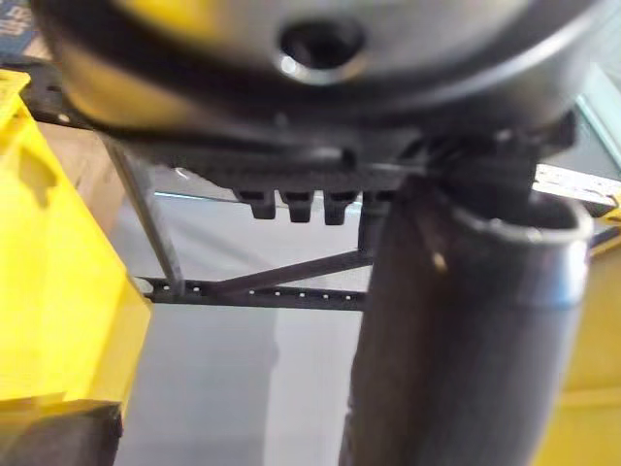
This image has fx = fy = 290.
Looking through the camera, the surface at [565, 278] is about 1.8 inches away.
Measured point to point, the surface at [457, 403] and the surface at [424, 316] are 0.7 inches apart.
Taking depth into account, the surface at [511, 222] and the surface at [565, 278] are 0.5 inches apart.
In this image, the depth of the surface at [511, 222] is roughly 2.0 inches.
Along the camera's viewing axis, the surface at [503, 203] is 2.0 inches out.
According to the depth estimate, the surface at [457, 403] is 2.1 inches from the camera.
